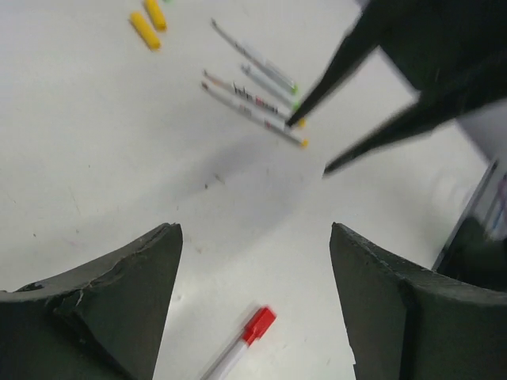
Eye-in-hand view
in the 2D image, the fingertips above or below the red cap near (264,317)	Above.
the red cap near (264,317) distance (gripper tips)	13.3 cm.
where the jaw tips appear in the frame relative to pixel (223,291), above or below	Above.
